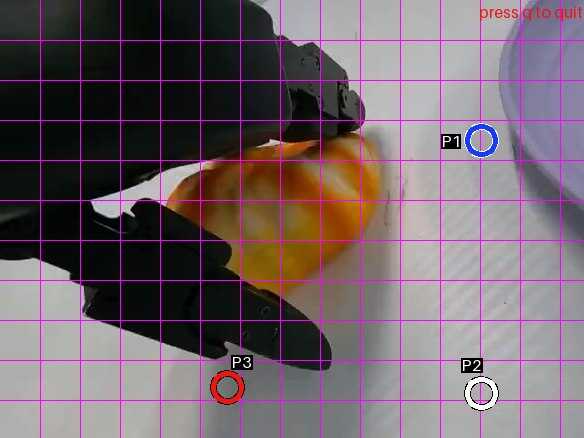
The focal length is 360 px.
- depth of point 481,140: 15 cm.
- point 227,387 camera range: 14 cm.
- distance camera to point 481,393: 10 cm.
